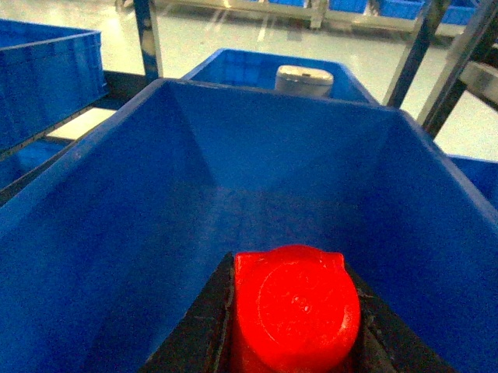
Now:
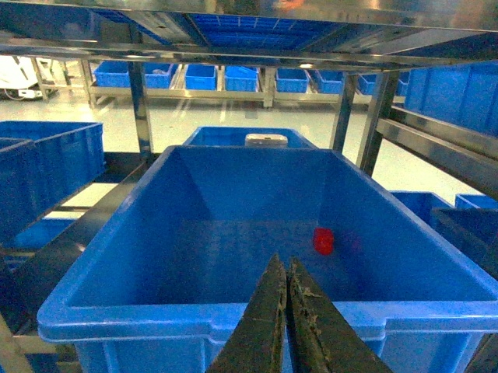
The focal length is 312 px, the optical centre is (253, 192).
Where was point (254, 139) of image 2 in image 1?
[288, 74]
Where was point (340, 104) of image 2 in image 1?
[415, 34]
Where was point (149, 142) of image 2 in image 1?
[156, 62]
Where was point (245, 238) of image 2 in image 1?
[253, 221]
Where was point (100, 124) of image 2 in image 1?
[97, 33]
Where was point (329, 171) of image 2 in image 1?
[389, 141]
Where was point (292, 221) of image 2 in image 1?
[321, 201]
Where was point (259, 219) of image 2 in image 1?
[277, 192]
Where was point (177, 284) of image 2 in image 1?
[144, 290]
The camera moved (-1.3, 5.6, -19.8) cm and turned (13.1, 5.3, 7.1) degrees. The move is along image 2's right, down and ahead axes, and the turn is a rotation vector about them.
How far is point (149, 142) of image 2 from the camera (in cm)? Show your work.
In image 1: (156, 62)
Lens distortion: small
Corrected for the turn = (156, 62) rotated by (-13.1, -5.3, -7.1) degrees = (120, 151)
Shift in x = 120 - 149 = -29 px
Pixels from centre = 120 - 253 = -133 px
Depth = (focal length * move right - pixels from centre * move ahead) / shift = (312 * (-1.3) - (-133) * (-19.8)) / (-29) = (-405.6 - 2633.4) / (-29) = -3039 / (-29) = 104.8 cm
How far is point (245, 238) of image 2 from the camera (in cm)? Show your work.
In image 1: (253, 221)
Lens distortion: small
Corrected for the turn = (253, 221) rotated by (-13.1, -5.3, -7.1) degrees = (232, 298)
Shift in y = 298 - 238 = 60 px
Pixels from centre = 298 - 192 = 106 px
Depth = (focal length * move down - pixels from centre * move ahead) / shift = (312 * 5.6 - 106 * (-19.8)) / 60 = (1747.2 - (-2098.8)) / 60 = 3846 / 60 = 64.1 cm
